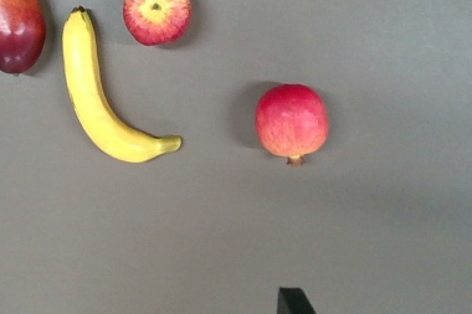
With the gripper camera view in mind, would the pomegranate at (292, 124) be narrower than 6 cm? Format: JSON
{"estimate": false}

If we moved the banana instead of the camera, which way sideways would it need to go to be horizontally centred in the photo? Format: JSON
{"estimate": "right"}

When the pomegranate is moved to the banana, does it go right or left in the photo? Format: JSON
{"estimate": "left"}

